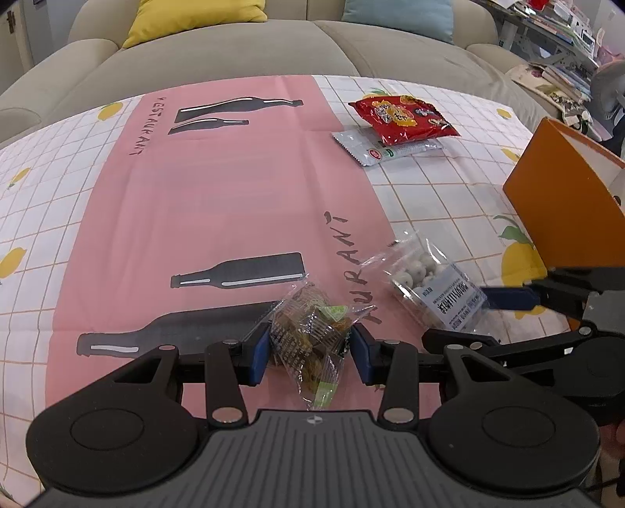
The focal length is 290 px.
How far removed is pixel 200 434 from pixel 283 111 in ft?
1.195

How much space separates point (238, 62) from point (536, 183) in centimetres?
52.1

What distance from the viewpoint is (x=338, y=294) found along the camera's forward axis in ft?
0.656

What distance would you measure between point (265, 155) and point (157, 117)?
0.193 metres

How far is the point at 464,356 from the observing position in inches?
3.36

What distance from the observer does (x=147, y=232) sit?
213mm

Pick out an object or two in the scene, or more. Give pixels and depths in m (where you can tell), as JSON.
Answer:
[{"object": "orange cardboard box", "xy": [563, 195]}, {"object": "red foil snack bag", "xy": [402, 117], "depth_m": 0.289}, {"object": "pale blue label", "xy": [434, 289], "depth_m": 0.184}, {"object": "silver-white flat pouch", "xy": [363, 148], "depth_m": 0.292}, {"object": "pink-and-white checked tablecloth", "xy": [203, 203], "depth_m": 0.235}]

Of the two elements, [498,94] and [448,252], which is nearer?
[448,252]

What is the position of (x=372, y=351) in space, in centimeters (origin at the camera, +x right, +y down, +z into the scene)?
(2.2, 3.4, 10.6)

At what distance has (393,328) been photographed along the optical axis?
0.189m

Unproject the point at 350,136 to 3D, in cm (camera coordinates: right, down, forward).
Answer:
(4.1, -14.2, 30.6)

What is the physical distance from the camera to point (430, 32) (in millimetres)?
765

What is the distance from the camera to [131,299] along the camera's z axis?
0.179 metres

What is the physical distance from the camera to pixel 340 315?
0.438 ft

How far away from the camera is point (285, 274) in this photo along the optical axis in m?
0.205

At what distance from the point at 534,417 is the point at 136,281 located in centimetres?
23.4

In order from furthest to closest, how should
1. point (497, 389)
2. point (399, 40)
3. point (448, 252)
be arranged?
point (399, 40) > point (448, 252) > point (497, 389)

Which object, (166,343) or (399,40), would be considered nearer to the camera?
(166,343)
